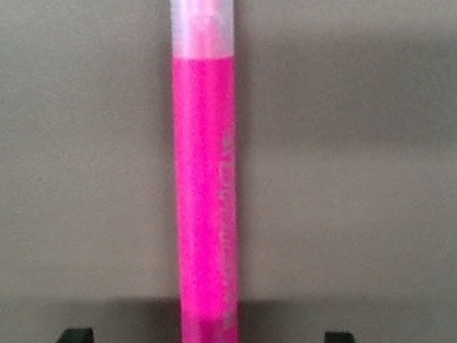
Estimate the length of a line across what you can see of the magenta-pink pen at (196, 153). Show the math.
Physical span ≈ 1.5 cm
Edge pixels: (175, 154), (234, 153)
Apparent span = √((234 - 175)² + (154 - 153)²) = 59 px
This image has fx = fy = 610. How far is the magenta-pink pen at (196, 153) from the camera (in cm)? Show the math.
Depth = focal length · physical span / apparent span = 610 · 1.5 / 59 = 15.5 cm
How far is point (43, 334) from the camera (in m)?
0.179
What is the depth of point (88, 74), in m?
0.160
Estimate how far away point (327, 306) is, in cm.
17.7
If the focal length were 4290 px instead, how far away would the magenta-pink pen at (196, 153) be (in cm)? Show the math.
Depth = focal length · physical span / apparent span = 4290 · 1.5 / 59 = 109.1 cm
